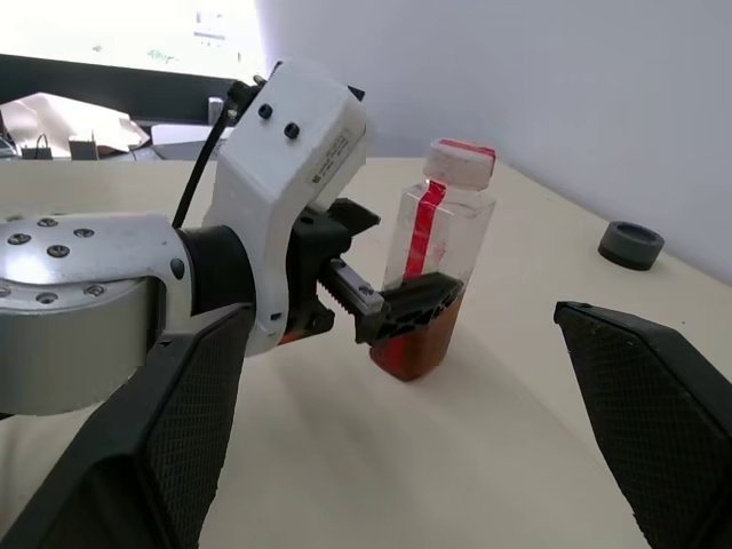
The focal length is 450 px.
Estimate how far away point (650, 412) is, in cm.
7.1
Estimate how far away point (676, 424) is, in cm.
6.5
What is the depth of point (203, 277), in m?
0.158
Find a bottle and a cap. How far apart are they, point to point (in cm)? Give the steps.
Bottle: pixel (446, 212), depth ≈ 24.3 cm
Cap: pixel (455, 162), depth ≈ 24.4 cm
Offset across the image ≈ 2.7 cm
Depth offset = 24.4 - 24.3 = 0.1 cm
Total distance = √(offset across the image² + depth offset²) = √(2.7² + 0.1²) = 2.7 cm
